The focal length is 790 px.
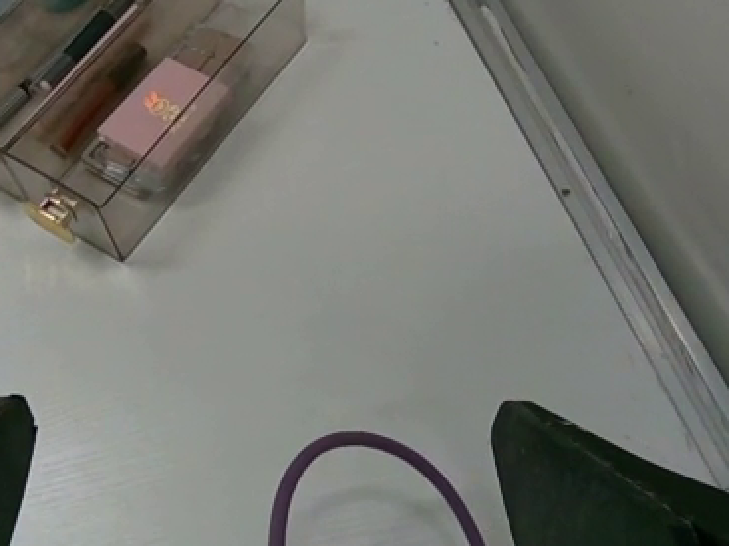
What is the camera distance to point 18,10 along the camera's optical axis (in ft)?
1.668

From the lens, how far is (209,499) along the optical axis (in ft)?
1.342

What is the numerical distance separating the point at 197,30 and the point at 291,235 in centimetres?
16.9

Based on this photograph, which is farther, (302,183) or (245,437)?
(302,183)

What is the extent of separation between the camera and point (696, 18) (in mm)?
442

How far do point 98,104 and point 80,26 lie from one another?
0.327ft

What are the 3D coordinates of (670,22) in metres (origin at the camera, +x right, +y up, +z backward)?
(0.167, 0.138, -0.463)

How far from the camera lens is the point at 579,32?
21.63 inches

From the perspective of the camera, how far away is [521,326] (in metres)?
0.466

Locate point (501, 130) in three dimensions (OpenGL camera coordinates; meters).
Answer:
(0.088, 0.094, -0.537)

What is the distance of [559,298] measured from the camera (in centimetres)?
47.5

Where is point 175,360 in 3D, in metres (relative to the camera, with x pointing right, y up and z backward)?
(-0.111, -0.051, -0.448)

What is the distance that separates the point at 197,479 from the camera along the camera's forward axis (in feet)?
1.359

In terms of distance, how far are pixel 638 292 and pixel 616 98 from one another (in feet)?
0.435

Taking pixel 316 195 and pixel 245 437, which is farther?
pixel 316 195

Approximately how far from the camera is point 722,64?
0.434 meters

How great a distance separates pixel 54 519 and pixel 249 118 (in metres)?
0.291

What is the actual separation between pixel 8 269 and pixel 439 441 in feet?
0.940

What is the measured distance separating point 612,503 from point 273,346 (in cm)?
36.5

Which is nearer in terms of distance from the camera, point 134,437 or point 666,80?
point 134,437

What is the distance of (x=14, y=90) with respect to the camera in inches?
21.07

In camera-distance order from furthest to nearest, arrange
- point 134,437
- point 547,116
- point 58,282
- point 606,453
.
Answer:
point 547,116, point 58,282, point 134,437, point 606,453

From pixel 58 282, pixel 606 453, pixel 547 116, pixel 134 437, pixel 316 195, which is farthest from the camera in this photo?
pixel 547 116
